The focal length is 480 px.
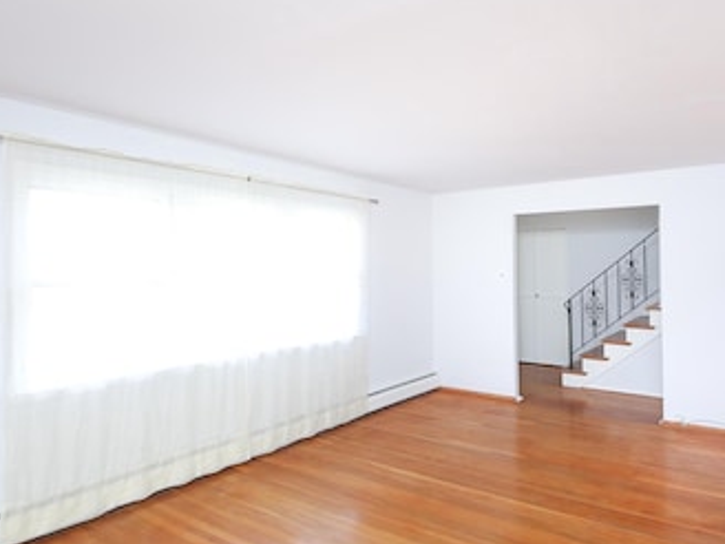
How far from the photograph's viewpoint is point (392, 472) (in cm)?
353

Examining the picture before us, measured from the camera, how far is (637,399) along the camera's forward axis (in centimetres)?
515

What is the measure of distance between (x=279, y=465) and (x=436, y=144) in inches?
107

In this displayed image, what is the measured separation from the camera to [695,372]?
13.5 feet

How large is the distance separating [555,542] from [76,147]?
351 cm

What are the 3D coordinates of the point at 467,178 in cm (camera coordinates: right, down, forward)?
(114, -98, 483)

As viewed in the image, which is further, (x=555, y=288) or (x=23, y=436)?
(x=555, y=288)

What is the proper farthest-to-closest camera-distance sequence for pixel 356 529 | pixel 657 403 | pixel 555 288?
pixel 555 288, pixel 657 403, pixel 356 529

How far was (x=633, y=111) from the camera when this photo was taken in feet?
8.78

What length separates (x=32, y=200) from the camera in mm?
2845

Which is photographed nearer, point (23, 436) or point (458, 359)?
point (23, 436)

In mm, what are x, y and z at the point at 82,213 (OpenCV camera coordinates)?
(-1621, -353, 3018)

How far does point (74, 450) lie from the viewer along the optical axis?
2975mm

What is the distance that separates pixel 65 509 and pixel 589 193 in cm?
492

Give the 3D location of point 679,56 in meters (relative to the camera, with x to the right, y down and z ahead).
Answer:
(1.40, -0.94, 1.94)

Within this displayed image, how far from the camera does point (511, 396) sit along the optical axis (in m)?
5.33

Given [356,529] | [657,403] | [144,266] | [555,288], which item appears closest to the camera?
[356,529]

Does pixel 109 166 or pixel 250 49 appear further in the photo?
pixel 109 166

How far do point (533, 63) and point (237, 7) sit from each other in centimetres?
126

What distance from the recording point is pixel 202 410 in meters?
3.56

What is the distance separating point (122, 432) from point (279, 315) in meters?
1.36

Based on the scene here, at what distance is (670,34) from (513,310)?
154 inches

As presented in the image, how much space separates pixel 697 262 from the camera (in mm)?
4100
